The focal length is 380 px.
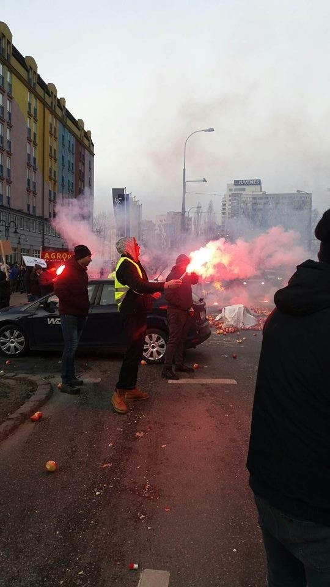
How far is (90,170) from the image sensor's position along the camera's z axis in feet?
172

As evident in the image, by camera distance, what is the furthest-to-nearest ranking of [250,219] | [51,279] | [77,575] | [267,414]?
[250,219], [51,279], [77,575], [267,414]

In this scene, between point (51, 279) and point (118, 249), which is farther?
point (51, 279)

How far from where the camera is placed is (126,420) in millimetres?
4508

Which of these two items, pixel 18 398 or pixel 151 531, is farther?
pixel 18 398

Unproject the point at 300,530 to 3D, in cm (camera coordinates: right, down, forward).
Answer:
(45, 79, 127)

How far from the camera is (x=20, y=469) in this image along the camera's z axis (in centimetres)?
342

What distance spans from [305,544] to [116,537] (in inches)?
65.3

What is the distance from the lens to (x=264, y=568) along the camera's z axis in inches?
88.3

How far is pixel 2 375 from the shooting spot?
20.8 ft

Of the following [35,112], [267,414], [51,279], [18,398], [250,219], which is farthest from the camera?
[35,112]

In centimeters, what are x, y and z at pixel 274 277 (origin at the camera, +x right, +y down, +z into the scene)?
(543, -78, 1908)

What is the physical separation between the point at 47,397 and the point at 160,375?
1.97 metres

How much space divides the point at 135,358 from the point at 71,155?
48.8 metres

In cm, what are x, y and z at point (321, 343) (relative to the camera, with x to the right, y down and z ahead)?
(50, 16, 123)

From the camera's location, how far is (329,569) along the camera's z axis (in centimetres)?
125

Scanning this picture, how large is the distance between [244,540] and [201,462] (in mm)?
1051

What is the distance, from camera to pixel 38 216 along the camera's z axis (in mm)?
45094

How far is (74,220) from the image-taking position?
2552cm

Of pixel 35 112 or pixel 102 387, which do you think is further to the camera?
pixel 35 112

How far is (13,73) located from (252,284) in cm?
3437

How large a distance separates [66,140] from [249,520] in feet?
169

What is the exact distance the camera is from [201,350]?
28.1 ft
